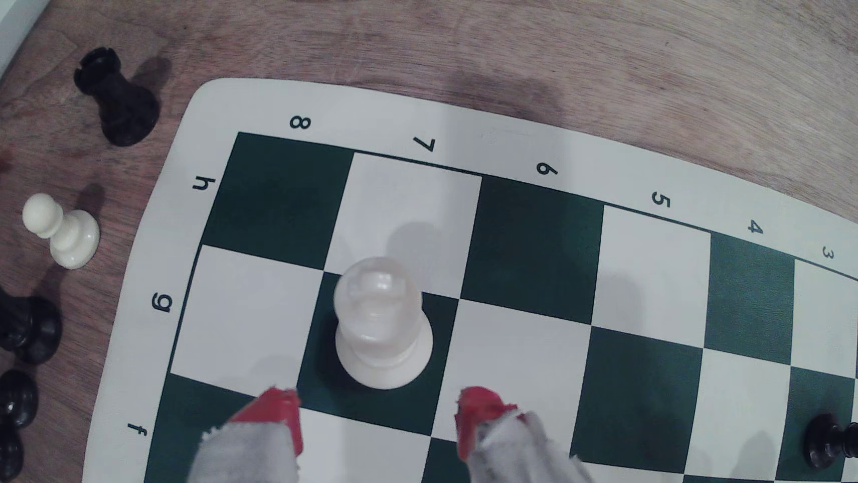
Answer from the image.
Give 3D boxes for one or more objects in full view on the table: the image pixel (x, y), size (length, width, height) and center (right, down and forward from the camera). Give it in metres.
- white chess pawn: [73, 236]; [0.017, 0.013, 0.029]; [-0.106, -0.005, 0.152] m

